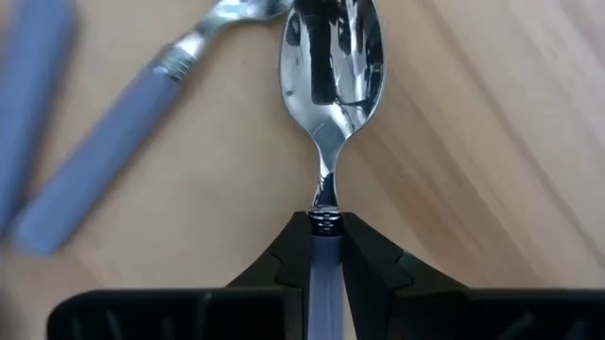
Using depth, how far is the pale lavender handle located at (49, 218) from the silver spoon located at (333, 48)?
4.7 inches
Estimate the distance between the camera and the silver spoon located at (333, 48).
3.8 inches
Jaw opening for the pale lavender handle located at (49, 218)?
0.6 inches
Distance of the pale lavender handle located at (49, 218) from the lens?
4.4 inches
